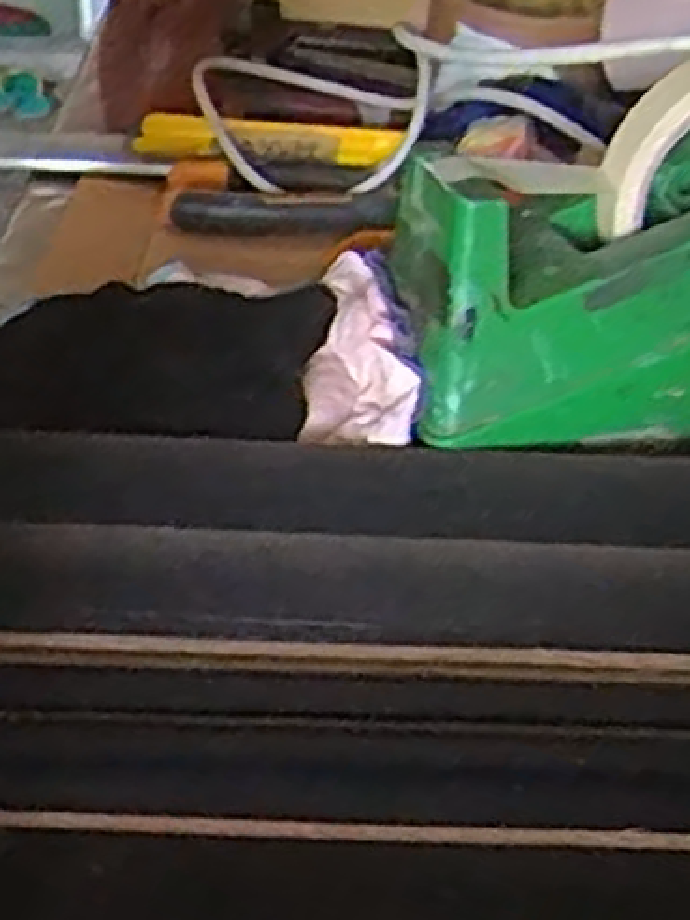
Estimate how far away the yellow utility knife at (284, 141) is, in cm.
57.6
